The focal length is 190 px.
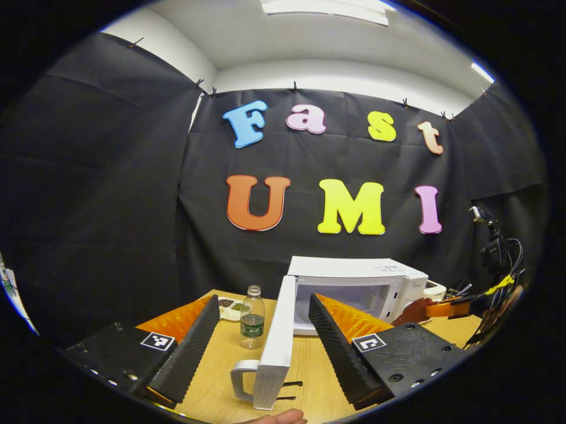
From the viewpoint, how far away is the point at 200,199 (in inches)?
33.02

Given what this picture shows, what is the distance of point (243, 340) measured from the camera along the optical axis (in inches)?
14.05

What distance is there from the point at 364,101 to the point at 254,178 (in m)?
0.91

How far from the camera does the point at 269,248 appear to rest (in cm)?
83.2

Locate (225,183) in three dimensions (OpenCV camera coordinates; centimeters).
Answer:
(-27.6, -15.8, 87.1)

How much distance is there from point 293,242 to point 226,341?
55.6 cm

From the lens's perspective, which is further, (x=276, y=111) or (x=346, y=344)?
(x=276, y=111)

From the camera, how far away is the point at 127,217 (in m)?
0.55

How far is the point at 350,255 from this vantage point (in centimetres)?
82.2

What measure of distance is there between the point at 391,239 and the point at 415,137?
2.415ft

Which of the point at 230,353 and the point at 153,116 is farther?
the point at 153,116

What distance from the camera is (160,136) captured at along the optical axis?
668 millimetres

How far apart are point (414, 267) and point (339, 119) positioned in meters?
0.99

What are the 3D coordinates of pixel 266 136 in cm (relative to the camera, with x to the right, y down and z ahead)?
(-8.0, -44.8, 91.5)

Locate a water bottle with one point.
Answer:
(252, 317)

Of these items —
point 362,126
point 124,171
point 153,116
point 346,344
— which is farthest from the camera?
point 362,126

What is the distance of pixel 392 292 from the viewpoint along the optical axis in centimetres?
39.9

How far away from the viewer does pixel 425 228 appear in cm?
76.6
